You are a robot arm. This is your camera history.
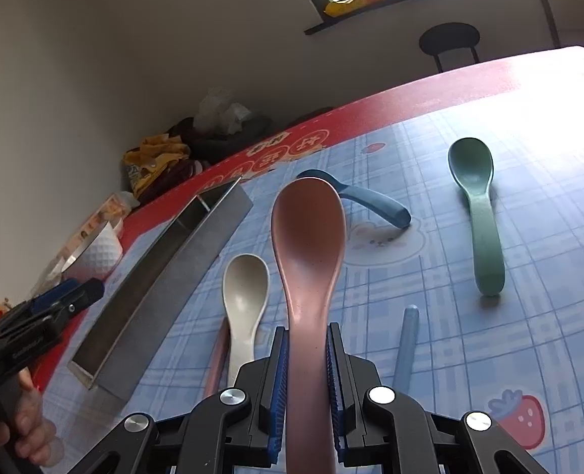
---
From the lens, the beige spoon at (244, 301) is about 22.6 cm away.
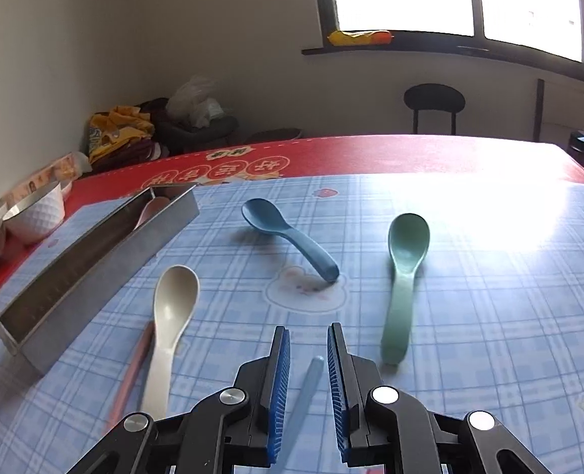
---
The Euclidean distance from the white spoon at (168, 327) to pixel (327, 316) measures 12.1 cm.
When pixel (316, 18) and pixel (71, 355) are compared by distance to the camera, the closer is pixel (71, 355).
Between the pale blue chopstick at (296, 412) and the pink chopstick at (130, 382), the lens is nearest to the pale blue chopstick.
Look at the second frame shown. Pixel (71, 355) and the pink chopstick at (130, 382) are 8.4 cm apart.
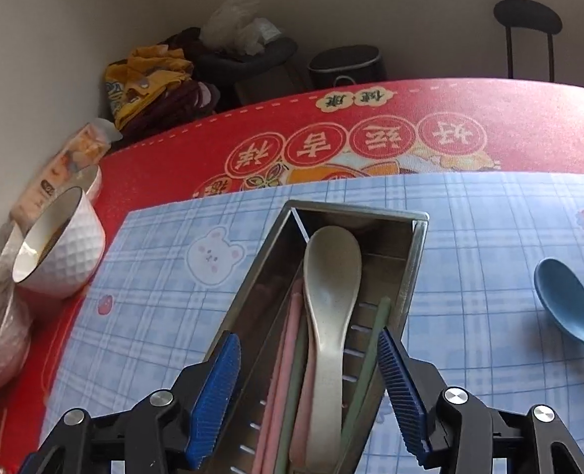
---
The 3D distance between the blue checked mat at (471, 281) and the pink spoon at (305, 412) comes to 13.1 cm.
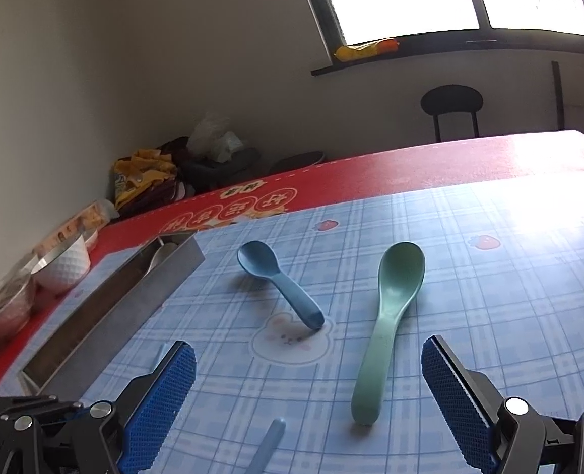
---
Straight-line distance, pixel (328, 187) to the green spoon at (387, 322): 32.0 cm.
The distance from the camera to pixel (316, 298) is 25.7 cm.
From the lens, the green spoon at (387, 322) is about 18.3 cm away.
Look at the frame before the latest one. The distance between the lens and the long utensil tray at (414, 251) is 15.9 cm.
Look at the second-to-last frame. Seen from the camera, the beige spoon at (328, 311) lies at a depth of 17.6 cm.
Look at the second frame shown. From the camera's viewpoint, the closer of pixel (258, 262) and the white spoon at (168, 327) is the white spoon at (168, 327).
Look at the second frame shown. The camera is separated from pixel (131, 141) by 88.1 cm.
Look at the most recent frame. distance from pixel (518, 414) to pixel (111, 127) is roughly 141.6 cm
